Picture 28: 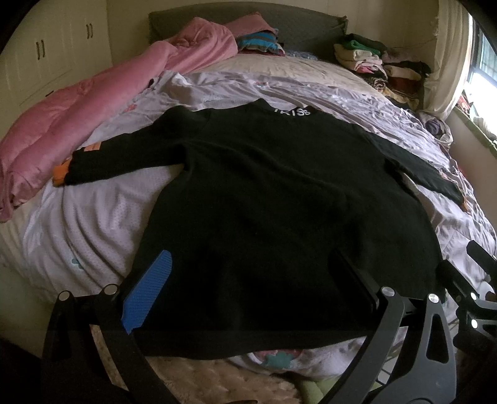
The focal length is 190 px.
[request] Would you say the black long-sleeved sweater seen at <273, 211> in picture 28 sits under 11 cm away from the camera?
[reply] Nope
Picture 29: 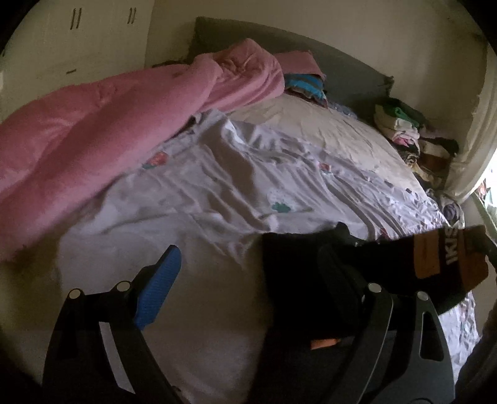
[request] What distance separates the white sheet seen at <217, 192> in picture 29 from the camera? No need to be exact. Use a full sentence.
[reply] The distance from the camera to the white sheet seen at <217, 192> in picture 29 comes out to 36 cm.
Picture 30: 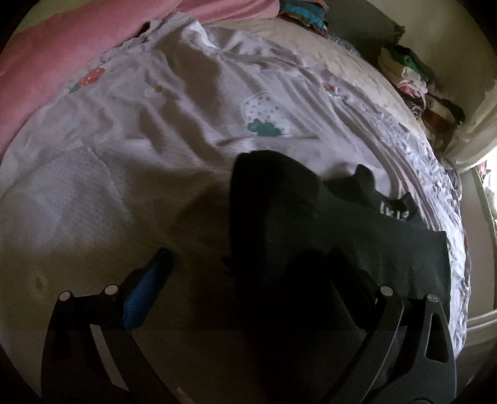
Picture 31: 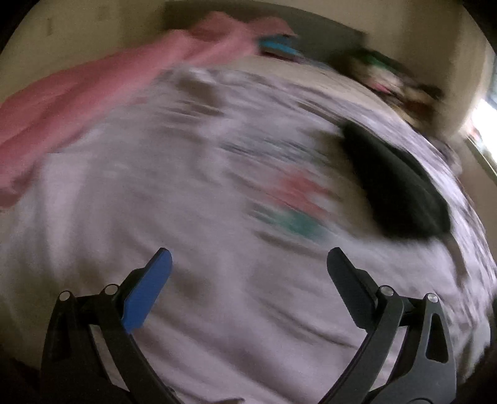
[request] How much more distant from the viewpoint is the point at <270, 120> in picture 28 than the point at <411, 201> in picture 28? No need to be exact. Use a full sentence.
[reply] The depth gap between the point at <411, 201> in picture 28 and the farther point at <270, 120> in picture 28 is 12 cm.
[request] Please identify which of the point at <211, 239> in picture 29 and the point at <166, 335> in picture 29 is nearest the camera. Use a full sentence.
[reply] Between the point at <211, 239> in picture 29 and the point at <166, 335> in picture 29, the lens is nearest to the point at <166, 335> in picture 29.
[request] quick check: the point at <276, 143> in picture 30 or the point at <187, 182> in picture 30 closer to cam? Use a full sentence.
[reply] Depth-wise, of the point at <276, 143> in picture 30 and the point at <187, 182> in picture 30, the nearer is the point at <187, 182> in picture 30.
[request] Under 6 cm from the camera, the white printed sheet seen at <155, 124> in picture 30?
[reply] Nope
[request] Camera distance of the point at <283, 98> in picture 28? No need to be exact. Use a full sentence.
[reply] The distance between the lens and the point at <283, 98> in picture 28 is 49 cm.
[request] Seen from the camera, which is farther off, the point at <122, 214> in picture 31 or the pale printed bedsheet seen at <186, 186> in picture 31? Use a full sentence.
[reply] Of the point at <122, 214> in picture 31 and the pale printed bedsheet seen at <186, 186> in picture 31, the one sitting further away is the pale printed bedsheet seen at <186, 186> in picture 31.
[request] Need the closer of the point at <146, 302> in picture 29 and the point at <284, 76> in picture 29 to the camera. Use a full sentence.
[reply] Looking at the point at <146, 302> in picture 29 and the point at <284, 76> in picture 29, the camera sits closer to the point at <146, 302> in picture 29.
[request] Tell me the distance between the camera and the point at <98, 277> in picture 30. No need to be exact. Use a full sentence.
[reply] The z-distance from the camera to the point at <98, 277> in picture 30 is 9 cm.
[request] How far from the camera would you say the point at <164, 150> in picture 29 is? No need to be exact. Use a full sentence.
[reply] The photo places the point at <164, 150> in picture 29 at a depth of 42 cm.
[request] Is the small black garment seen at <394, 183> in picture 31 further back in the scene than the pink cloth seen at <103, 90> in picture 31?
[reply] Nope
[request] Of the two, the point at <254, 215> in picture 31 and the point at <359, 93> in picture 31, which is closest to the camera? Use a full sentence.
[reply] Between the point at <254, 215> in picture 31 and the point at <359, 93> in picture 31, the lens is nearest to the point at <254, 215> in picture 31.
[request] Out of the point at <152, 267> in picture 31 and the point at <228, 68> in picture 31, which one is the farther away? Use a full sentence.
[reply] Comparing the point at <152, 267> in picture 31 with the point at <228, 68> in picture 31, the object at greater depth is the point at <228, 68> in picture 31.
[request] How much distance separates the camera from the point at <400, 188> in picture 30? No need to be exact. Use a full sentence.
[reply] The scene depth at the point at <400, 188> in picture 30 is 24 cm.
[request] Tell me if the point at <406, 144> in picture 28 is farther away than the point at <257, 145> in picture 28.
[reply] Yep
